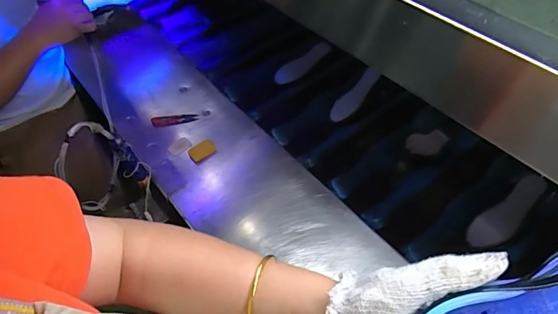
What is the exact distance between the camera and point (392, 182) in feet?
2.626

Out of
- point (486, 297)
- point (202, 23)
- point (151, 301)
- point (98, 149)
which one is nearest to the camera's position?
point (486, 297)

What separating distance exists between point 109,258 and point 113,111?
69.0 centimetres

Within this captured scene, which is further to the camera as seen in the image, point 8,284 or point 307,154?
point 307,154

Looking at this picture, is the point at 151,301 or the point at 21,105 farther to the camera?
the point at 21,105

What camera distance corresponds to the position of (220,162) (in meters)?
0.811

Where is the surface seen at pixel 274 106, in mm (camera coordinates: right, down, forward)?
(-11, -126, 974)

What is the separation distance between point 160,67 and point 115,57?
0.135 m

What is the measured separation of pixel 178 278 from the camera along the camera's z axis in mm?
316

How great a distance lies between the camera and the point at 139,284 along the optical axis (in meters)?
0.319

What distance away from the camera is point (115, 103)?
3.116 ft

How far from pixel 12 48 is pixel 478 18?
904 mm

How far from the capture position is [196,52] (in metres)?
1.179

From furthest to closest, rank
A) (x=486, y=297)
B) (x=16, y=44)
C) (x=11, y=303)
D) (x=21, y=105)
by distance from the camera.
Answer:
(x=21, y=105) > (x=16, y=44) > (x=486, y=297) > (x=11, y=303)

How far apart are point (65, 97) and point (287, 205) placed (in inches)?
27.59

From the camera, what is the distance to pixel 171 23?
121.1 cm

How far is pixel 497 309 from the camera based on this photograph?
24.7cm

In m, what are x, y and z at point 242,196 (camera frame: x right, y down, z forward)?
(-0.069, 0.076, 0.751)

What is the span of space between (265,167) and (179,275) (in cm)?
48.4

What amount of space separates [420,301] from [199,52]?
1065 millimetres

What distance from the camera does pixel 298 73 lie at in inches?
40.13

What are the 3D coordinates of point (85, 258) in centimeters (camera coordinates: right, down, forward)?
(-13.2, 6.9, 27.2)

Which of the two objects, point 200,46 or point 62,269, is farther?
point 200,46
